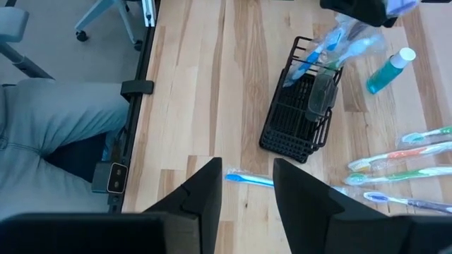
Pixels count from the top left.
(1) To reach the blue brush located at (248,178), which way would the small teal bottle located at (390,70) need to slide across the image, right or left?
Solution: left
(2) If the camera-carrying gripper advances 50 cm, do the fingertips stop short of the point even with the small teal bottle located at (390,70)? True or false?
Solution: false
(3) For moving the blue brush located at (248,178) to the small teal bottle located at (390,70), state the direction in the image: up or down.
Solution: up
